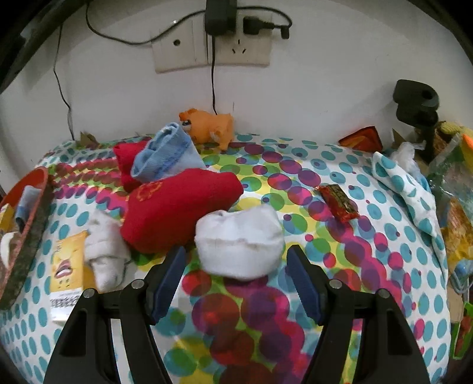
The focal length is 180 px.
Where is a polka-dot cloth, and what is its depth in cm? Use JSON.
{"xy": [268, 340], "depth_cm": 9.8}
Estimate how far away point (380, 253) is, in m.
0.14
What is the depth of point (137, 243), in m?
0.11
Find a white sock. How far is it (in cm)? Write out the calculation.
Pixel: (242, 244)
Edge pixels: (197, 250), (283, 238)
Size in the image = sqrt((283 - 197)^2 + (250 - 238)^2) = 87 px
Real size: about 5.5 cm
Depth = focal length * real size / size in the image = 180 * 5.5 / 87 = 11.4 cm
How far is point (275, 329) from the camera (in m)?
0.10
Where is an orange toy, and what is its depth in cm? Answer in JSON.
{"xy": [207, 127], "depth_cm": 23.0}
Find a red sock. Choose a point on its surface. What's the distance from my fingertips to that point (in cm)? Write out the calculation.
Where the fingertips would meet: pixel (237, 250), depth: about 12.9 cm
Red sock: pixel (165, 209), depth: about 11.9 cm
Forward = object depth - fingertip depth = 11.9 - 12.9 = -1.0 cm
Right of the fingertips: about -5.0 cm
Down from the fingertips: about -3.0 cm
Straight-line distance = sqrt(forward^2 + right^2 + down^2) = sqrt((-1.0)^2 + (-5.0)^2 + (-3.0)^2) = 5.9 cm
